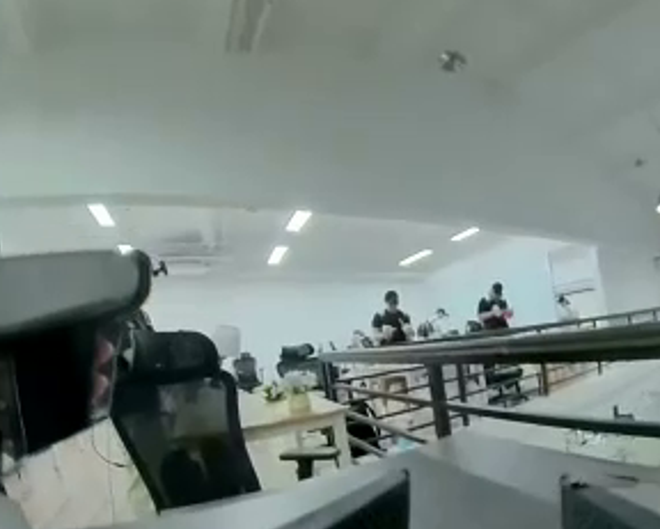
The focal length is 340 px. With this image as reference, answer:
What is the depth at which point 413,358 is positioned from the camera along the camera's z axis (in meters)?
1.416

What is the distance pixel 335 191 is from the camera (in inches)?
119.57

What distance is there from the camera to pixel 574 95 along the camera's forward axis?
3.110 metres

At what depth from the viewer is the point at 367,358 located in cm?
187.6

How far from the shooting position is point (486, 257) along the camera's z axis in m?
5.815

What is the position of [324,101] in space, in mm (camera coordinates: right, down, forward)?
(-115, -1420, 3081)

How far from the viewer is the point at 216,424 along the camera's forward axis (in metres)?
1.326

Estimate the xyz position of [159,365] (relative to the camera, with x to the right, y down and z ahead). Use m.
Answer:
(-0.620, 0.333, 1.255)

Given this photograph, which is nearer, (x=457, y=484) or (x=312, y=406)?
(x=457, y=484)

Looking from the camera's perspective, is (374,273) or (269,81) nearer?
(269,81)

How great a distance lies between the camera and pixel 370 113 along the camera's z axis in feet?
10.453

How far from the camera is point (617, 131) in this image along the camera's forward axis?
11.231 feet

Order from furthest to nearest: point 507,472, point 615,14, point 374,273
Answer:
point 374,273 → point 615,14 → point 507,472

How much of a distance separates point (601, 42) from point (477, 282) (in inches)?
168.15

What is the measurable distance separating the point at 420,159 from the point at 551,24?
70.40 inches

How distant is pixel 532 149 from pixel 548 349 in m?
3.956

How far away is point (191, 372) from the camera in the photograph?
135.0cm

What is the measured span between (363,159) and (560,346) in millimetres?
2698

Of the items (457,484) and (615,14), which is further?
(615,14)

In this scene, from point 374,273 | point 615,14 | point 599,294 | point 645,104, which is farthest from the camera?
point 374,273

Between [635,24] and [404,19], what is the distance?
2.152 m

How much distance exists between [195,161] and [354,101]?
1.433 m

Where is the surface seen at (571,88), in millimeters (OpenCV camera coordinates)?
(2474, -2115, 3035)
